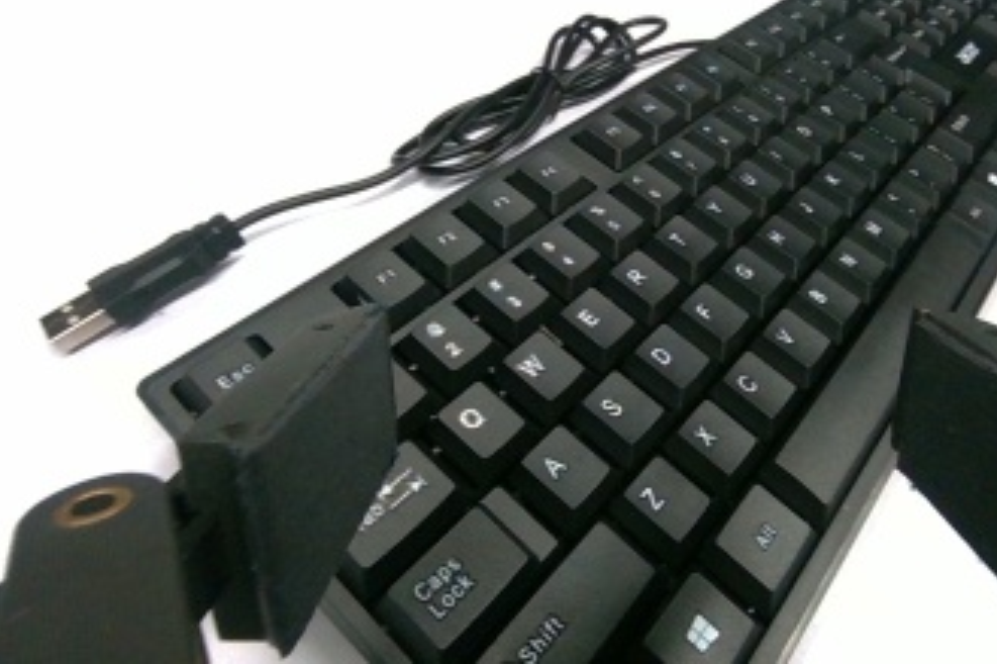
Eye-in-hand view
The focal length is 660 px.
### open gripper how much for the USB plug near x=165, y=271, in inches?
0.5 in

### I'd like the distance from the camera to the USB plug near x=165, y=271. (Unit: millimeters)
157 mm

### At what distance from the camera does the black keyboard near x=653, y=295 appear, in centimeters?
16.4 cm

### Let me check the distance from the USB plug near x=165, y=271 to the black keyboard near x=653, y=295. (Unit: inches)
4.6 in

